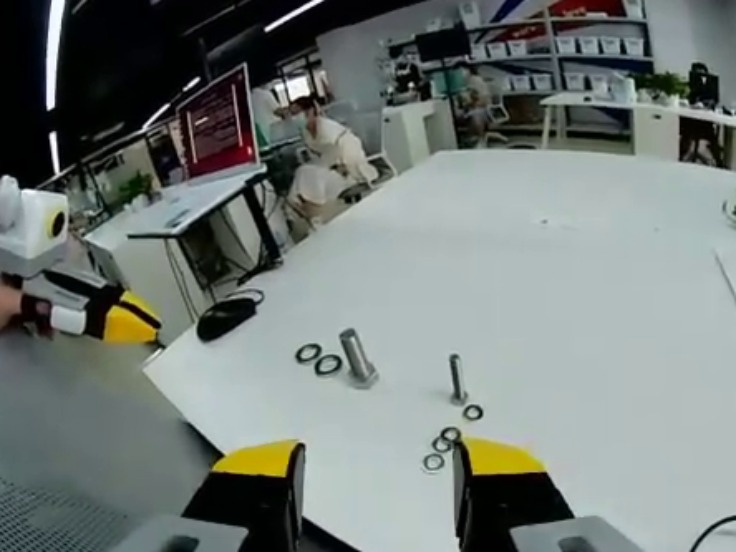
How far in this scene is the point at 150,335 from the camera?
257mm

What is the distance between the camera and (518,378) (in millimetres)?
319

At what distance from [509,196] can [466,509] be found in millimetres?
756

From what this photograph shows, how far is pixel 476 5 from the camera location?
425.1 cm

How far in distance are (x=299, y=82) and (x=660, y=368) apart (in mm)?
6244

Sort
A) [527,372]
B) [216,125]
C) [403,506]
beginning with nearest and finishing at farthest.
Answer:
[403,506]
[527,372]
[216,125]

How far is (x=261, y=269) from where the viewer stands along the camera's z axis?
2.320ft

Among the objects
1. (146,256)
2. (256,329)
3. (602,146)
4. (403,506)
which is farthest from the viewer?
(602,146)

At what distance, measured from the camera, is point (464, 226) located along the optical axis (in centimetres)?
64.7

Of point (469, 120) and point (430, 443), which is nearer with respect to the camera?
point (430, 443)

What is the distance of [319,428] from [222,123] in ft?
2.346

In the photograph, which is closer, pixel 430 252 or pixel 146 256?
pixel 430 252

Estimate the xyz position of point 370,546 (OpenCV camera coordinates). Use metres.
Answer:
(0.002, 0.207, 0.211)

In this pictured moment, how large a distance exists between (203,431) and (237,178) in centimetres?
55.0

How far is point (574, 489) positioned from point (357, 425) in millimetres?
213

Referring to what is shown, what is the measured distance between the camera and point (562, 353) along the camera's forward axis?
12.90 inches

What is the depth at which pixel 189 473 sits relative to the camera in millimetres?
303

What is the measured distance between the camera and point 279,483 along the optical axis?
2.99 inches

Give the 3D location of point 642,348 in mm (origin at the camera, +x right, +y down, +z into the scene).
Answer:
(301, 76, 291)

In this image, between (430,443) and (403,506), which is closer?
(403,506)

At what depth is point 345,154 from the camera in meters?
2.786

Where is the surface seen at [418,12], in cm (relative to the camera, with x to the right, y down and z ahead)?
(83.0, -435.3, 452.9)

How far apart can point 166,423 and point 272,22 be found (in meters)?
5.766
